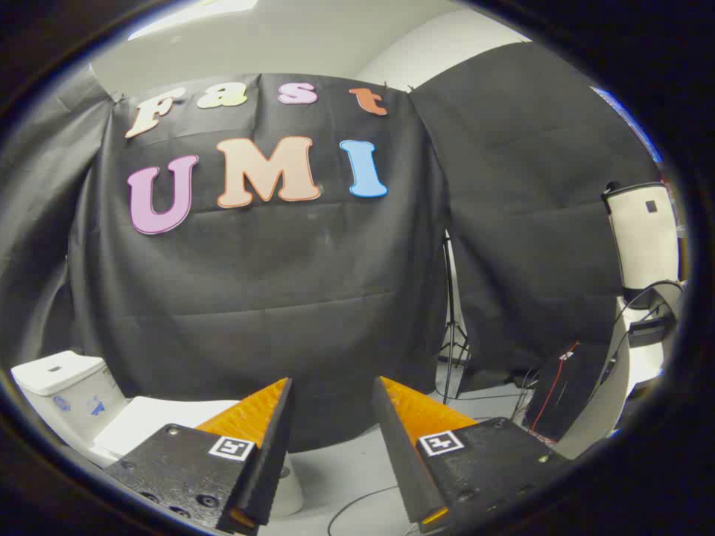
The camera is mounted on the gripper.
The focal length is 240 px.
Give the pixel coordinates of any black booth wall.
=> (271, 298)
